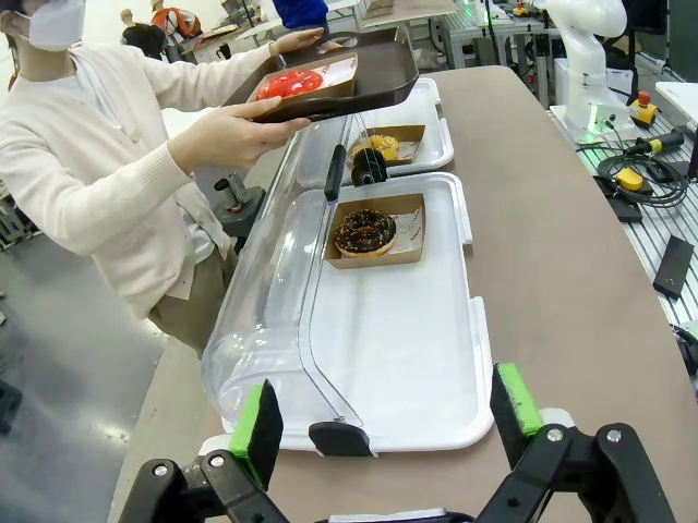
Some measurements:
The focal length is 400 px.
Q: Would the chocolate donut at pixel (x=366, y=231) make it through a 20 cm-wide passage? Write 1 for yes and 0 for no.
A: 1
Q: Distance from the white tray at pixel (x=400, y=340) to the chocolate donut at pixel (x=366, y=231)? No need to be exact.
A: Estimated: 18 cm.
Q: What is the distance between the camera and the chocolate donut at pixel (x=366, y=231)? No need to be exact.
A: Roughly 58 cm from the viewpoint.
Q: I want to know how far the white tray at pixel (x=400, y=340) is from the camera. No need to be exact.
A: The depth is 47 cm.
